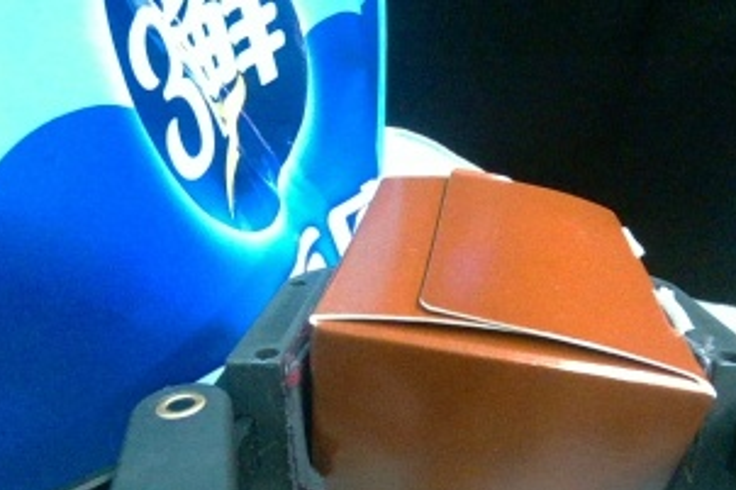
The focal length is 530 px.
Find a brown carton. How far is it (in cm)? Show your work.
Location: (515, 396)
Endpoints: (314, 378), (704, 381)
Apparent span = sqrt((704 - 314)^2 + (381 - 378)^2) = 390 px
Physical span: about 5.3 cm
Distance from the camera = focal length * physical span / apparent span = 530 * 5.3 / 390 = 7.2 cm
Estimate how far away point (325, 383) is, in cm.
7.4
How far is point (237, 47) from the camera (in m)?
0.103
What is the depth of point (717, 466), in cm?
8.1
